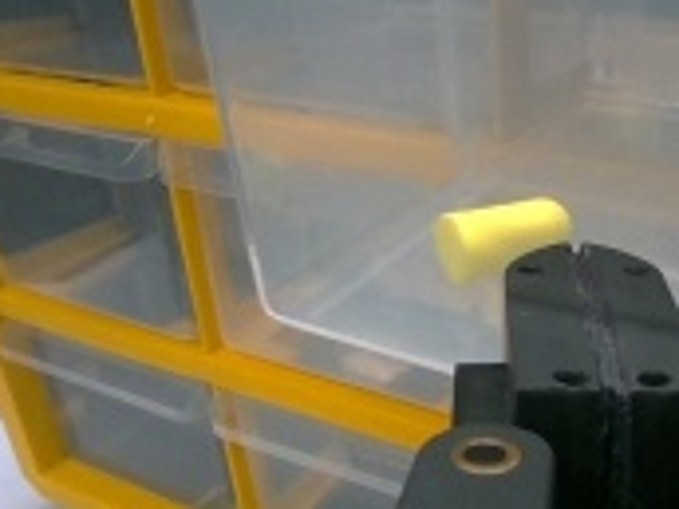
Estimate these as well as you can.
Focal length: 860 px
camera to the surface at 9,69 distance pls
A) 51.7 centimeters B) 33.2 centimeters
B)
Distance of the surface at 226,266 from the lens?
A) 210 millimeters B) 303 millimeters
B)
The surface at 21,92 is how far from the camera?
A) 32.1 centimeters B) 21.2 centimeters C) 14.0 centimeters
A)
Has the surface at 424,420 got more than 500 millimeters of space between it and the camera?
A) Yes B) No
B)
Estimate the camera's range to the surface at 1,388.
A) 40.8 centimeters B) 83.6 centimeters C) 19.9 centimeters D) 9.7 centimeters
A)
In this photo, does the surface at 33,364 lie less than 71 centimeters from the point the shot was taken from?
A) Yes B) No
A)
